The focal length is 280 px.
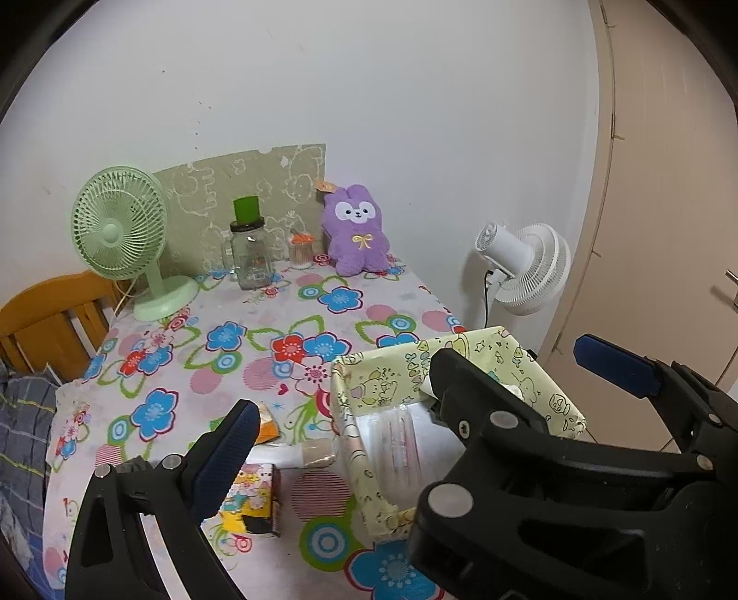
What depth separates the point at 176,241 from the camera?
1.802ft

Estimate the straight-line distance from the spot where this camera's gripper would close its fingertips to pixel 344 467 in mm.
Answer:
174

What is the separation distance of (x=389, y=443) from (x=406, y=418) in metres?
0.03

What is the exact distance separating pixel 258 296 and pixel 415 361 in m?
0.38

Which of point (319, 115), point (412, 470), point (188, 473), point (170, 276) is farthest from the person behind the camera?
point (170, 276)

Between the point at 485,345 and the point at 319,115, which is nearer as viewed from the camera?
the point at 485,345

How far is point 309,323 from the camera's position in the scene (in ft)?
1.51

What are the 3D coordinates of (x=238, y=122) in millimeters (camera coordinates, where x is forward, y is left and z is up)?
(455, 293, 438)

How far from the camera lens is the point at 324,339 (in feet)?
1.39

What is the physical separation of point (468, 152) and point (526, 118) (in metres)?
0.28

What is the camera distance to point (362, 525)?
0.21 meters

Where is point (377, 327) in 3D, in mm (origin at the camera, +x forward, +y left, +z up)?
(455, -9, -7)

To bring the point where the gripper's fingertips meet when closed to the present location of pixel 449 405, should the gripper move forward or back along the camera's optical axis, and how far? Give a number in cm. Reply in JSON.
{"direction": "back", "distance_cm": 5.1}

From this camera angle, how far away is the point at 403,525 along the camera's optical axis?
135mm

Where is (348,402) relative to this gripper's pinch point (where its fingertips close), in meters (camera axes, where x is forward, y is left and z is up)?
(0.081, 0.018, -0.026)

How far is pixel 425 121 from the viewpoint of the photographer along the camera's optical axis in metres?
0.58

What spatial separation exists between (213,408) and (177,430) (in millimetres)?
59

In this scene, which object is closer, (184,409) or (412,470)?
(412,470)

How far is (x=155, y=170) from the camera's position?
43.5cm

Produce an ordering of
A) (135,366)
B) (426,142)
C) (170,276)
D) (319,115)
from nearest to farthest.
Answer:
(135,366) < (319,115) < (170,276) < (426,142)

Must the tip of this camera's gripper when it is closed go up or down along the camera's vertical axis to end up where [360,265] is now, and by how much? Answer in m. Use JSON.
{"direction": "up", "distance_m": 0.155}

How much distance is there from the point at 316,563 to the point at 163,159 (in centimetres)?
75.7

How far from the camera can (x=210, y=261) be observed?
24.09 inches

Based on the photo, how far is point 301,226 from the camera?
2.133 feet

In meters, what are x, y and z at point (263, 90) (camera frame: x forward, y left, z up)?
(0.430, 0.236, 0.505)

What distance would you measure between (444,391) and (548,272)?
0.69 meters

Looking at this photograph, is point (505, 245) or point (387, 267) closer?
point (387, 267)
